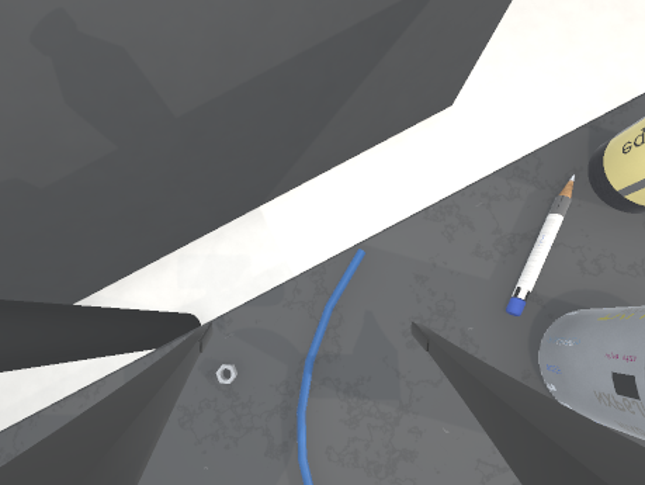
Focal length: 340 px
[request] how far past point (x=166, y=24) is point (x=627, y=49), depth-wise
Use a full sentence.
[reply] With point (x=166, y=24) set to zero depth, point (x=627, y=49) sits at 715 mm.
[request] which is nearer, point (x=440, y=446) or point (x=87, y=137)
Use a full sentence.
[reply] In the comparison between point (x=440, y=446) and point (x=87, y=137), the closer to the camera is point (x=440, y=446).
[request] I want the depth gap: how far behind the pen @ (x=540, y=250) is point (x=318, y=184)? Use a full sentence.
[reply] Compared with the pen @ (x=540, y=250), point (x=318, y=184) is farther from the lens by 787 mm.
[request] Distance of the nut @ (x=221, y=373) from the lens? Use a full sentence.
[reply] The nut @ (x=221, y=373) appears at a camera distance of 239 mm.
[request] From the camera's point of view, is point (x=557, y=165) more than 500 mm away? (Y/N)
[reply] N.
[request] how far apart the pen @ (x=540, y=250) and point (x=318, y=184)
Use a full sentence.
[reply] The segment joining the pen @ (x=540, y=250) and point (x=318, y=184) has a length of 825 mm.
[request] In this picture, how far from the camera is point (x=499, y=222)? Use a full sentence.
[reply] Point (x=499, y=222) sits 268 mm from the camera.
